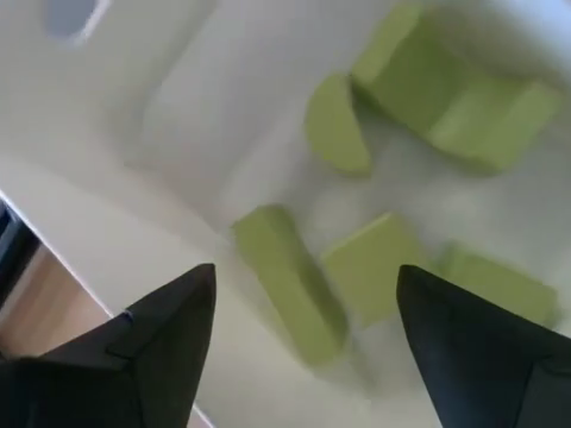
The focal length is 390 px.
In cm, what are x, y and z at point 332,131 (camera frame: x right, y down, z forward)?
(1.6, -2.8, 13.2)

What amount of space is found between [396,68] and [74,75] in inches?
5.00

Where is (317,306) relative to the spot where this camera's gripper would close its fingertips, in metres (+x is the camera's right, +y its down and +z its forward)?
(0.003, 0.013, 0.027)

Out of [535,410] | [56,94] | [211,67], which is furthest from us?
[211,67]

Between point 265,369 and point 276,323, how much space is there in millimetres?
21

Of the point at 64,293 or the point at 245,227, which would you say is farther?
the point at 64,293

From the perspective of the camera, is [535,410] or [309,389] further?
[309,389]

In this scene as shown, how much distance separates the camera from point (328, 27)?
0.527 feet

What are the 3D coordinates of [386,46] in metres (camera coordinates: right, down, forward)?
(0.032, -0.054, 0.125)

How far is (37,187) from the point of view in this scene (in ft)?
0.42

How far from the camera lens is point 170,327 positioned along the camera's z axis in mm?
70

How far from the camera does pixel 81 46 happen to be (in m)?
0.15

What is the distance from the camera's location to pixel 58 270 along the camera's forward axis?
0.21 meters

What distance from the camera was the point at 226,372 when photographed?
0.12m

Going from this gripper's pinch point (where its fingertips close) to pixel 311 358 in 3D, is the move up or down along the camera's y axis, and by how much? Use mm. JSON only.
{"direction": "down", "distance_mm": 33}

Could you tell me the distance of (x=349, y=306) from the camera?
146 millimetres

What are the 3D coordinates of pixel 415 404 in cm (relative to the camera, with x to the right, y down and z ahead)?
(5.5, 8.1, 16.3)

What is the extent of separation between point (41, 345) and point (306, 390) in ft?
0.55

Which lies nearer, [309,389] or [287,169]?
[309,389]

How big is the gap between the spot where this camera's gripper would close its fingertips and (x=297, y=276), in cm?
2.8

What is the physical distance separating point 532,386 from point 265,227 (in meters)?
0.10

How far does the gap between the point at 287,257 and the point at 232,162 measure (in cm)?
5.9

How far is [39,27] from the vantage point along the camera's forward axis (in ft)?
0.44

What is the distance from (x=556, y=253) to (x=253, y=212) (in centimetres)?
11.4

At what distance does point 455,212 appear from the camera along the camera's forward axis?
152 mm

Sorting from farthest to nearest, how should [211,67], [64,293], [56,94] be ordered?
[64,293], [211,67], [56,94]

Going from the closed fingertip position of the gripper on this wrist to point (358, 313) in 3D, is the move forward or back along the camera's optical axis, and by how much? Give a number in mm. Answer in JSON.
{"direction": "forward", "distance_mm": 23}
